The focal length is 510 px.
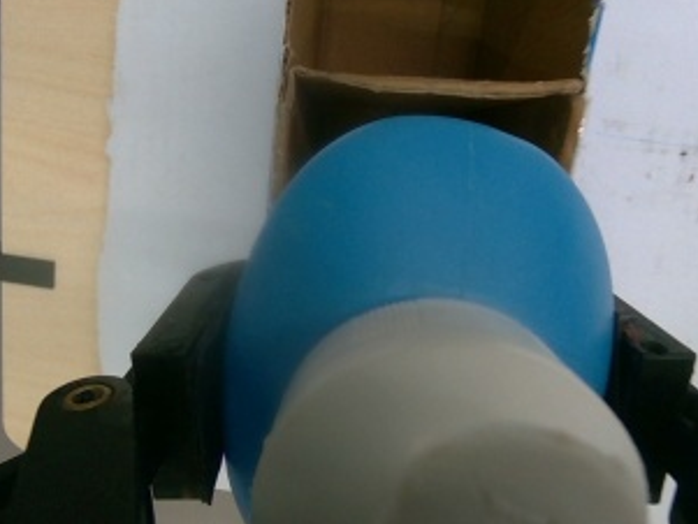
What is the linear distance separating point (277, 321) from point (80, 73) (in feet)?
1.115

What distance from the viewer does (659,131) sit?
32.7 centimetres

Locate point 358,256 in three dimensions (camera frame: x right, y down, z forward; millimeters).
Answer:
(1, -1, 70)

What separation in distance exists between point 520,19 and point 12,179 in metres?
0.343

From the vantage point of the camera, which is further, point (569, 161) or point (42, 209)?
point (42, 209)

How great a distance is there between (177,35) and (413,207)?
1.018ft

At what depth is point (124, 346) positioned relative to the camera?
368 millimetres

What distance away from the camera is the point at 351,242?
7.0 centimetres

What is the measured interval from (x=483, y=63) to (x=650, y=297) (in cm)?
19.8

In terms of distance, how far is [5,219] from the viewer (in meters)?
0.356

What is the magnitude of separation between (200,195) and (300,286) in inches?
11.40

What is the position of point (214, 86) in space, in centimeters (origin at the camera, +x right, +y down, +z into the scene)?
(-8.8, -11.5, 32.7)

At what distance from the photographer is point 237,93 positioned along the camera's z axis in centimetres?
32.8

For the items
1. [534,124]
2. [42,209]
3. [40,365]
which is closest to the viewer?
[534,124]

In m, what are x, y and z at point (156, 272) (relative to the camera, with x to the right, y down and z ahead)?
(-0.137, 0.007, 0.354)

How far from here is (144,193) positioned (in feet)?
1.124

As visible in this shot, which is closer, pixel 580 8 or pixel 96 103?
pixel 580 8

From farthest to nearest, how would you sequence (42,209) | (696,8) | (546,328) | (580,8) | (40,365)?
(40,365), (42,209), (696,8), (580,8), (546,328)

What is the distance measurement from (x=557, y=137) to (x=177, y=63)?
25.3 cm

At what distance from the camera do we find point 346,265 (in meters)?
0.070

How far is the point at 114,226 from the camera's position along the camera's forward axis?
0.350 metres

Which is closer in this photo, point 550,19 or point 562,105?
point 562,105

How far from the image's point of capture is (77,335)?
0.374 meters
